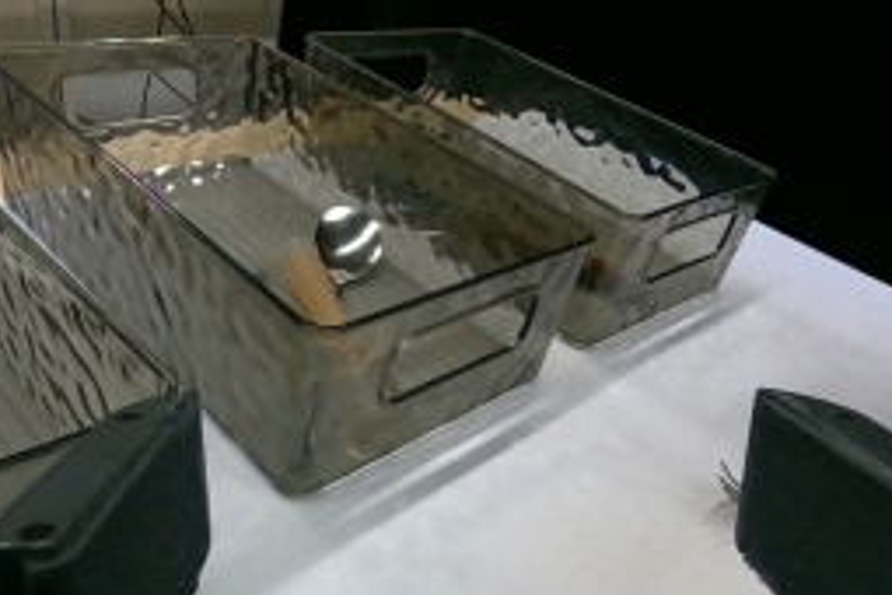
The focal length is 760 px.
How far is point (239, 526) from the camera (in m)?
0.26
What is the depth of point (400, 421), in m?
0.29
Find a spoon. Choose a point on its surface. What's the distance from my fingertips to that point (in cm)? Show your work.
Where the fingertips would meet: at (479, 432), depth: about 11.4 cm
Spoon: at (348, 236), depth: about 37.7 cm
Ahead = object depth - fingertip depth = 37.7 - 11.4 = 26.3 cm
Right of the fingertips: about -4.3 cm
Down from the fingertips: about -8.0 cm
Distance = sqrt(ahead^2 + right^2 + down^2) = sqrt(26.3^2 + (-4.3)^2 + (-8.0)^2) = 27.8 cm
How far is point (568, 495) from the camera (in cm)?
30.4
